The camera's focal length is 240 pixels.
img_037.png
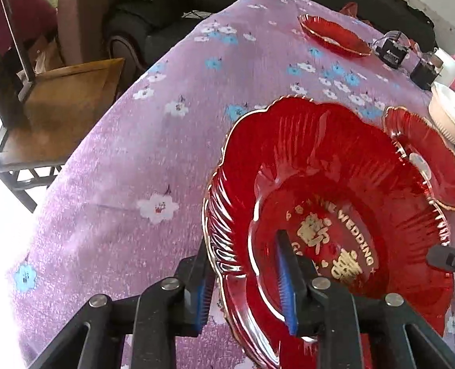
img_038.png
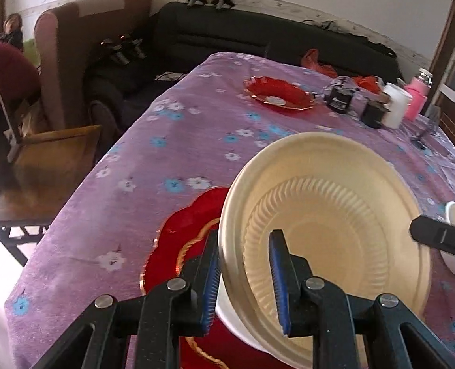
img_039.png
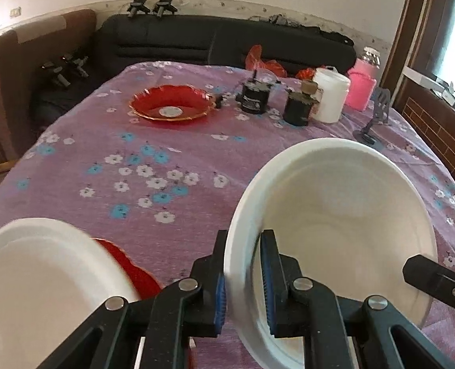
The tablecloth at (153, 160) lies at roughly 13.2 inches from the camera.
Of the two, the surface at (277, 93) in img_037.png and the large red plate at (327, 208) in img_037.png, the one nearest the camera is the large red plate at (327, 208) in img_037.png.
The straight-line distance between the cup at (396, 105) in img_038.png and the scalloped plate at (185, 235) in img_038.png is 24.0 inches.
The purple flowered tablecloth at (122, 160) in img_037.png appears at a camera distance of 6.7 inches.
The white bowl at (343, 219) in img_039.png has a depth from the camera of 5.5 inches.
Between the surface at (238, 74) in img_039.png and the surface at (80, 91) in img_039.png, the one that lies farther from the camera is the surface at (80, 91) in img_039.png.
